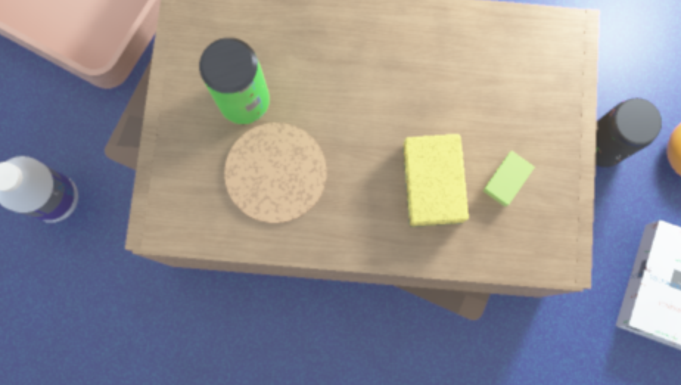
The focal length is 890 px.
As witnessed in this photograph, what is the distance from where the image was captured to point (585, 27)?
0.948 meters

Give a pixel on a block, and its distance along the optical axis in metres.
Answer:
[509, 179], 0.907 metres

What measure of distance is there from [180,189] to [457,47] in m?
0.326

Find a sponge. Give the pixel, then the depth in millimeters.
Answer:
(435, 180), 894 millimeters

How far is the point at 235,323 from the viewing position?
111.6 cm

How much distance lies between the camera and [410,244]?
916 millimetres

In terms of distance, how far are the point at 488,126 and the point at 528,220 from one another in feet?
0.350

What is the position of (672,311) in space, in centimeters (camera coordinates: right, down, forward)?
(39.8, 14.3, 106.1)

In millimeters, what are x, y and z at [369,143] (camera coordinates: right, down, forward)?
(30, -51, 931)

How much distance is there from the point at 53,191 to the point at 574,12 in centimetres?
62.0

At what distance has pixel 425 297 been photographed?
1.118 metres

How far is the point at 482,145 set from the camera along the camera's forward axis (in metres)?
0.930

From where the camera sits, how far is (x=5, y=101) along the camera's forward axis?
1.158m

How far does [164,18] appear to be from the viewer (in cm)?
95.1

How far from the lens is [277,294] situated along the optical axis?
3.679 feet
